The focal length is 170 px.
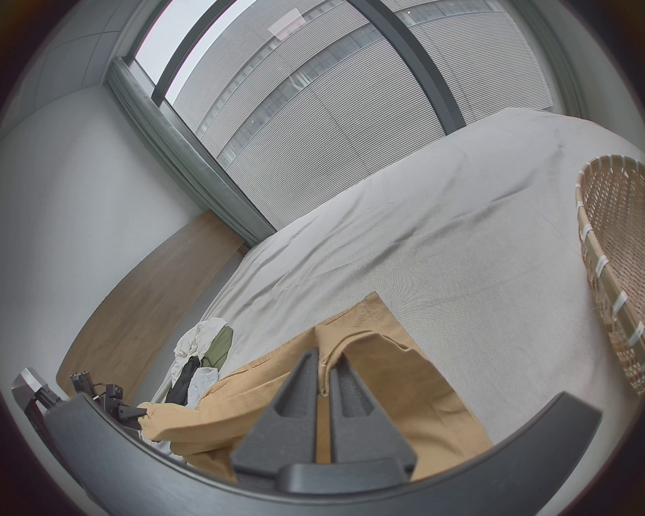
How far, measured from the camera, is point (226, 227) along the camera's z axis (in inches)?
49.36

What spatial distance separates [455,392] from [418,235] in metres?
0.257

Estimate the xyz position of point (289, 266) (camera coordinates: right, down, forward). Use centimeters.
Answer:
(-11.0, 2.4, 58.2)

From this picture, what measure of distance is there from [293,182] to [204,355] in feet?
3.488

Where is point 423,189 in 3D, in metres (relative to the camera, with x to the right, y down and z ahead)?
(0.271, -0.185, 0.403)

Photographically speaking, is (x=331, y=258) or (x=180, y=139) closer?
(x=331, y=258)

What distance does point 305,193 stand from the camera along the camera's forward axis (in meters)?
1.127

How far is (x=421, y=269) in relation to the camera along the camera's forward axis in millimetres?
240

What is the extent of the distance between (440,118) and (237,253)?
1617mm

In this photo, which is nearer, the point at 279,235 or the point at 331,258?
the point at 331,258

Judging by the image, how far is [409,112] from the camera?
70.6 centimetres

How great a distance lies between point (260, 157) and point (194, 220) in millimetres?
650

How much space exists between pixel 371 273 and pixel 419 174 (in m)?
0.425

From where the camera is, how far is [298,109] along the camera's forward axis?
31.65 inches

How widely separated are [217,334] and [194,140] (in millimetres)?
1352

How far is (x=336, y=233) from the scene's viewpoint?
1.754ft

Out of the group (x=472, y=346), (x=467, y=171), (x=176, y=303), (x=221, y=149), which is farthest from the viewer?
(x=221, y=149)

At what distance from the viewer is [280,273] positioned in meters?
0.581

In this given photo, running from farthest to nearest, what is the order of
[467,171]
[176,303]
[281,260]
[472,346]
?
[176,303] → [281,260] → [467,171] → [472,346]

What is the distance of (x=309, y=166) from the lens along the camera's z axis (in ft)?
3.310

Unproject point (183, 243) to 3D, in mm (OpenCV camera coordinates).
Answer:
(-898, -100, 945)

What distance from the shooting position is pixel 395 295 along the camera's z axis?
0.240 metres

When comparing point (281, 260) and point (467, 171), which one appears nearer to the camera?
point (467, 171)
